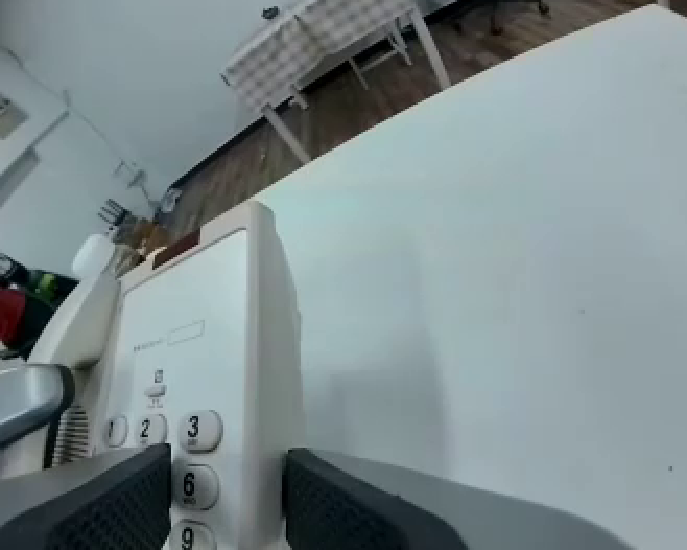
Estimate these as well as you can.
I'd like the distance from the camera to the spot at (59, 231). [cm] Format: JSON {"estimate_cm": 185.5}
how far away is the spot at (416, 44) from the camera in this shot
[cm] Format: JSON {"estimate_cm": 216.4}
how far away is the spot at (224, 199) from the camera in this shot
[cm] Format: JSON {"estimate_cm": 231.1}
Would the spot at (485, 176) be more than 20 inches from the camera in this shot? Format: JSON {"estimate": false}
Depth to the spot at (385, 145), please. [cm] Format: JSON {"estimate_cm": 29.8}
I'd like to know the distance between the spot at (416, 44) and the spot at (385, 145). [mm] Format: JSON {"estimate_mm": 2492}
